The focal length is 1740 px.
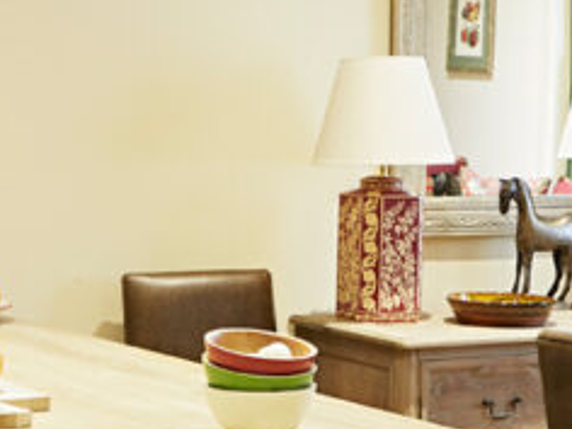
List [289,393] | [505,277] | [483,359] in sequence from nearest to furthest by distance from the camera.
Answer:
[289,393], [483,359], [505,277]

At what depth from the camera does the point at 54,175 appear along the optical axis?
161 inches

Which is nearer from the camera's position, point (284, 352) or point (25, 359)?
point (284, 352)

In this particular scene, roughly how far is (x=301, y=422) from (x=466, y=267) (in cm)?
241

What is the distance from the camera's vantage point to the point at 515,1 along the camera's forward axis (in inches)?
183

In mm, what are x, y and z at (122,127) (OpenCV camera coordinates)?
(-393, -210, 4167)

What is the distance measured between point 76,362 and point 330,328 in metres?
1.14

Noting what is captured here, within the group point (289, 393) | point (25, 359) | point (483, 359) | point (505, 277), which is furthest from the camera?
point (505, 277)

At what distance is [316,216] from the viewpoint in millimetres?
4451

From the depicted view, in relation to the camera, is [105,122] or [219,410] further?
[105,122]

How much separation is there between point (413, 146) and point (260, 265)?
548 mm

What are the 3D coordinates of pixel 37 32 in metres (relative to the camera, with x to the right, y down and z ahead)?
(-0.58, -0.42, 4.04)

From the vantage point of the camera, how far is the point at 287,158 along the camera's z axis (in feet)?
14.5

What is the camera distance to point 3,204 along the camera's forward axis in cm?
401

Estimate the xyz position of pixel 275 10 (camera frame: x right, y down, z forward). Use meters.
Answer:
(-0.03, -0.51, 4.36)

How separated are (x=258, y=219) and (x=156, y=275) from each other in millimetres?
399

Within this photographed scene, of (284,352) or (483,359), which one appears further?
(483,359)

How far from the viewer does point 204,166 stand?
4.29 meters

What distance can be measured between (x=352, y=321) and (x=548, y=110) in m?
0.95

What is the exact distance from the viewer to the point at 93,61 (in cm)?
412

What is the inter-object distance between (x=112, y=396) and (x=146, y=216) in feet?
5.17

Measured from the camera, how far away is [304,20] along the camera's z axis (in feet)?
14.4

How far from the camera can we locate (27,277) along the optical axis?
13.3ft
